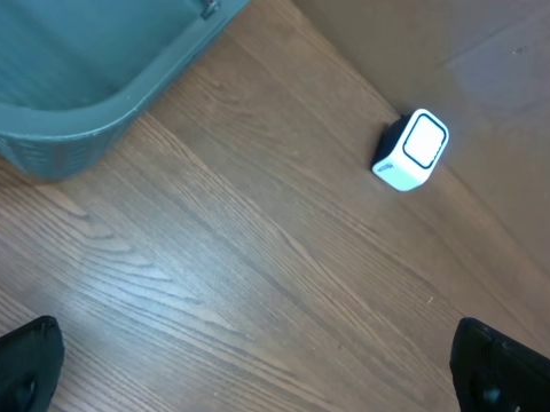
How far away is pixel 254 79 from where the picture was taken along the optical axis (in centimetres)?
61.6

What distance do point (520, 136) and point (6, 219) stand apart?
81.3cm

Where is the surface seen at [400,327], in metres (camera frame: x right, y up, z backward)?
(0.216, -0.211, -0.653)

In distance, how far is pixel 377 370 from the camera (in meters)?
0.611

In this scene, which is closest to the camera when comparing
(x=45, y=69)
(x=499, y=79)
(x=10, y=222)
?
(x=10, y=222)

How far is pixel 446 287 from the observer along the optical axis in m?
0.729

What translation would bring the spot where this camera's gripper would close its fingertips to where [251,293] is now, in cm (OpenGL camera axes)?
(-2.8, -9.2, -43.8)

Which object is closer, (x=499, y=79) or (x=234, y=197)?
(x=234, y=197)

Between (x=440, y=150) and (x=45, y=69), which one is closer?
(x=45, y=69)

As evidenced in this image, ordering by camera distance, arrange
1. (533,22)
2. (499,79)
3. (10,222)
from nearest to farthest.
(10,222) → (533,22) → (499,79)

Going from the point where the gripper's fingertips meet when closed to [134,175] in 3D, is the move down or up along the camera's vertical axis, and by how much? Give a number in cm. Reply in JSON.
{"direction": "up", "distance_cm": 7.5}

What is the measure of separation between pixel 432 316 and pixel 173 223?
50.1cm

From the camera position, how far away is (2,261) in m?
0.396

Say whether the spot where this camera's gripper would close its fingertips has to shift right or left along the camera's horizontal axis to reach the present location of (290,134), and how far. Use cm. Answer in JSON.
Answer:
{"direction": "right", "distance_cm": 3.2}

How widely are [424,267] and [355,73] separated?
15.48 inches

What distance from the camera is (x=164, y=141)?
0.517 m

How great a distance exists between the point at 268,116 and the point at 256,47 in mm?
125

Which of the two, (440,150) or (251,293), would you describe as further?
(440,150)

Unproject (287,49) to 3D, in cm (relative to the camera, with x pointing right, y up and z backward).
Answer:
(2.1, 27.8, -66.4)

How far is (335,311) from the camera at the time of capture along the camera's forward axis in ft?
1.951

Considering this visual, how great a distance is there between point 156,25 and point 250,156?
240 millimetres

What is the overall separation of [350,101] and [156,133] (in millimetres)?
378

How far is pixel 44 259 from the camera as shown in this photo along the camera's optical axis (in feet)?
1.364

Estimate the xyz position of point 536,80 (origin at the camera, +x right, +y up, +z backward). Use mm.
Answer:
(412, 198, -608)

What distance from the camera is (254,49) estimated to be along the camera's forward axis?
630 mm

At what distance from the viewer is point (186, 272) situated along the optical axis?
1.618 ft

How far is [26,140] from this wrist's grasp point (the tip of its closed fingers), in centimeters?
25.4
